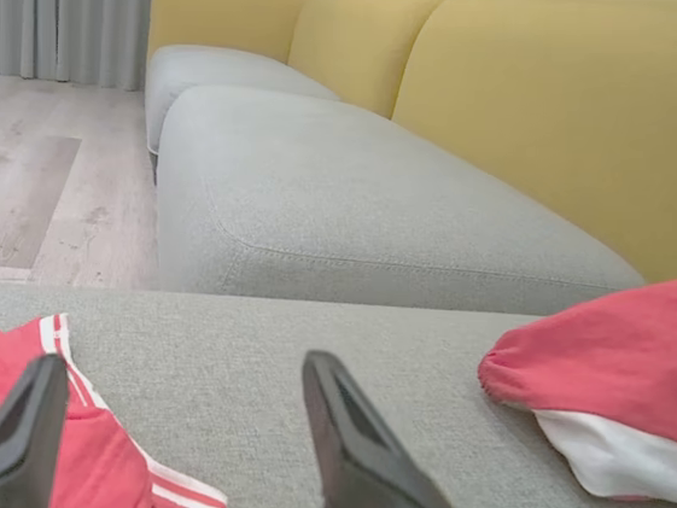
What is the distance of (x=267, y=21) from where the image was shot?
274.2 cm

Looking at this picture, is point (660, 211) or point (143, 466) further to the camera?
point (660, 211)

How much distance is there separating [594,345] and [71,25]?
355.1 cm

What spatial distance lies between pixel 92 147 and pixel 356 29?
3.200ft

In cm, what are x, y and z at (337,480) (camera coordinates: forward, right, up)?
(8.5, 0.0, -3.3)

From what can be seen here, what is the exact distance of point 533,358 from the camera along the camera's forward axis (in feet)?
1.063

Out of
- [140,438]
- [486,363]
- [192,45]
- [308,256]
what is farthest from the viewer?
[192,45]

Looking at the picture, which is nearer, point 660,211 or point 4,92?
point 660,211

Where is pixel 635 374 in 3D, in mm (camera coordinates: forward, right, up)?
(293, 128, -55)

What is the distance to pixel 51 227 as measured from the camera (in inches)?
52.73

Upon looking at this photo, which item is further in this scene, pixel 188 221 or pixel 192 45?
pixel 192 45

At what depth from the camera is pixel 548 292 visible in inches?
28.91

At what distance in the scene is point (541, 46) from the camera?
3.908ft

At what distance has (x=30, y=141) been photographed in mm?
2000

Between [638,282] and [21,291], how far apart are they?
2.355ft

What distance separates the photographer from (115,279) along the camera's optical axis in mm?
1185

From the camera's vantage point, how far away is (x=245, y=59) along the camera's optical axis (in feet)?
7.719

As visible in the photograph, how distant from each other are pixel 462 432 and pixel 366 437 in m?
0.232

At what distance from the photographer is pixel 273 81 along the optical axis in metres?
1.880

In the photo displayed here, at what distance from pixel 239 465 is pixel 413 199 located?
0.597m

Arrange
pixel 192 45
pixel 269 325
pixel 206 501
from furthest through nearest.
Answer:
pixel 192 45
pixel 269 325
pixel 206 501

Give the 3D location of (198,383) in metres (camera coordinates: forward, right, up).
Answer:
(0.289, -0.069, -0.065)

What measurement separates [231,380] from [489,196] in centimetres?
69.1
